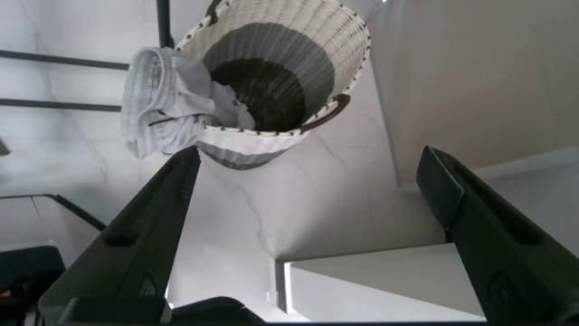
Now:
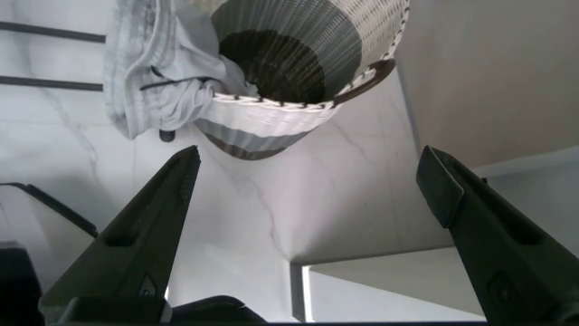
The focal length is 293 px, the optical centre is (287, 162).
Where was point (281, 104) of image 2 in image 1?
[258, 133]
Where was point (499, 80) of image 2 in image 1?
[461, 98]
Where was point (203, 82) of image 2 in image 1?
[196, 117]
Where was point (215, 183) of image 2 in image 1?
[210, 190]
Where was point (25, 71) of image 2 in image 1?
[46, 95]
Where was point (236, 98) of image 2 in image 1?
[222, 129]
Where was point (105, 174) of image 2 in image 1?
[114, 183]
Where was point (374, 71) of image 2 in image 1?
[336, 102]
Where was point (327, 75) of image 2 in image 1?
[307, 96]
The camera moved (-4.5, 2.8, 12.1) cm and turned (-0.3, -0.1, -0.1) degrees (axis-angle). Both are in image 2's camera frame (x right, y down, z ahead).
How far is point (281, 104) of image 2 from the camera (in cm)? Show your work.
Same point in image 1: (258, 133)
Lens distortion: small
With the camera's turn undone = (258, 133) rotated by (0.3, 0.1, 0.1) degrees = (259, 131)
Disparity in y = 131 - 104 = 27 px
Pixels from centre = 131 - 162 = -31 px
Depth = (focal length * move down - pixels from centre * move ahead) / disparity = (293 * 2.8 - (-31) * 12.1) / 27 = (820.4 - (-375.1)) / 27 = 1195.5 / 27 = 44.3 cm
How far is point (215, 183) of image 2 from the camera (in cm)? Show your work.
Same point in image 1: (210, 190)
Lens distortion: small
With the camera's turn undone = (210, 190) rotated by (0.3, 0.1, 0.1) degrees = (211, 188)
Disparity in y = 188 - 183 = 5 px, too small to triangulate
Depth by eye ≈ 82.4 cm
